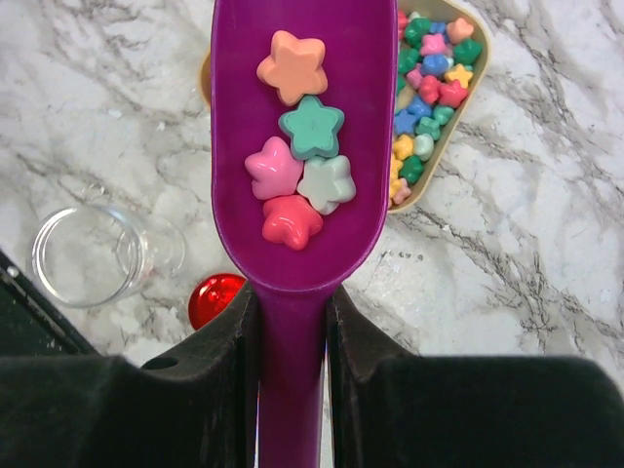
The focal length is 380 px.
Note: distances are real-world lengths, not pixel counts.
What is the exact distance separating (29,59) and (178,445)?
0.408 meters

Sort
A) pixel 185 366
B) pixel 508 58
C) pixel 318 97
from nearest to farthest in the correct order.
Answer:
pixel 185 366 < pixel 318 97 < pixel 508 58

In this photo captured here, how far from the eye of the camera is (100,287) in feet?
1.110

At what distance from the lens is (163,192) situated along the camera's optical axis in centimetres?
34.3

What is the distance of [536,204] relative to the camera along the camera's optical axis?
0.371 metres

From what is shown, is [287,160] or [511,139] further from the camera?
[511,139]

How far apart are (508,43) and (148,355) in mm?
450

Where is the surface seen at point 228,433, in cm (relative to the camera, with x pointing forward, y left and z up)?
(7.3, 1.7, -3.8)

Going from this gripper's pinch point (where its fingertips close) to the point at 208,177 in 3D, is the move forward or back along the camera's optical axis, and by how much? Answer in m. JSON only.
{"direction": "forward", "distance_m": 0.197}

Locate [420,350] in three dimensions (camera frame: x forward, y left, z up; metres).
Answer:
(0.362, -0.100, -0.108)

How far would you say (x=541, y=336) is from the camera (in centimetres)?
37.1

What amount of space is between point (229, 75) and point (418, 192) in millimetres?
229

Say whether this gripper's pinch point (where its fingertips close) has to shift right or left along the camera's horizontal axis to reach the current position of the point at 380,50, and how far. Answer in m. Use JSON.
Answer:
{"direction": "right", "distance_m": 0.026}

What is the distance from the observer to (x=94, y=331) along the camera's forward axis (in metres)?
0.337

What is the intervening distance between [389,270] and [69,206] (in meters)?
0.294

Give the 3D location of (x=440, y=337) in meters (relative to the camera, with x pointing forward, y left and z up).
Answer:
(0.363, -0.119, -0.096)

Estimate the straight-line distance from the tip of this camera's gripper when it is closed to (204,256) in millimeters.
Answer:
218

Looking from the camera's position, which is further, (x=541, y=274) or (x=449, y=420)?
(x=541, y=274)

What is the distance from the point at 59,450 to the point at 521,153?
16.43 inches

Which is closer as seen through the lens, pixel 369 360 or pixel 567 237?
pixel 369 360

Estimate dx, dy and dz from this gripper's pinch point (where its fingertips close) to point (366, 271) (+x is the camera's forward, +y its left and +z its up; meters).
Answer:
(0.208, -0.053, -0.013)

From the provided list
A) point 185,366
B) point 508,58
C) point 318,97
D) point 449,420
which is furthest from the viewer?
point 508,58

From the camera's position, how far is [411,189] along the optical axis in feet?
1.137

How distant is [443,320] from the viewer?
1.192 ft

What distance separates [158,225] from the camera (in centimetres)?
34.2

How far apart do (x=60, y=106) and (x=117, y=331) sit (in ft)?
0.675

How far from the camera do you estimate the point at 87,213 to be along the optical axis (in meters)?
0.337
